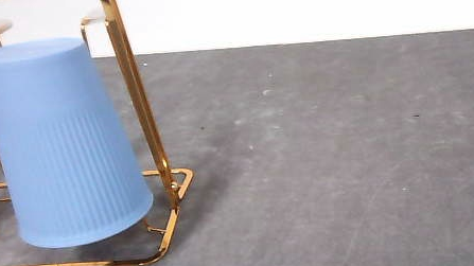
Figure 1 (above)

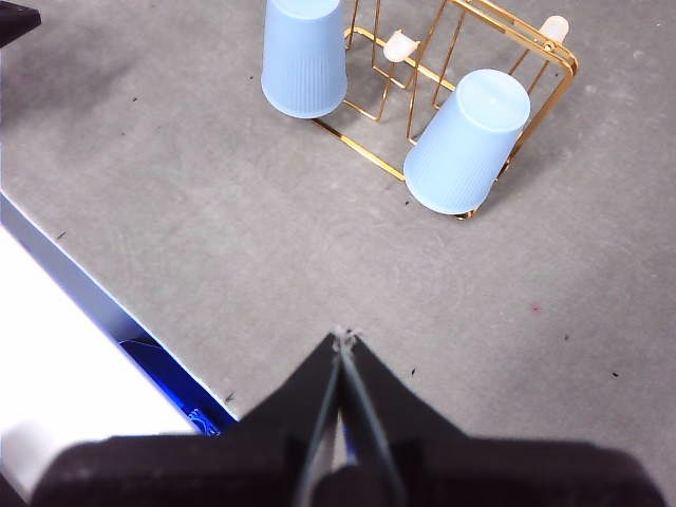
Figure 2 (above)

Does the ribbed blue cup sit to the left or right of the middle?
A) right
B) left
A
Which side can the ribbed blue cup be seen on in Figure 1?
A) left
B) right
A
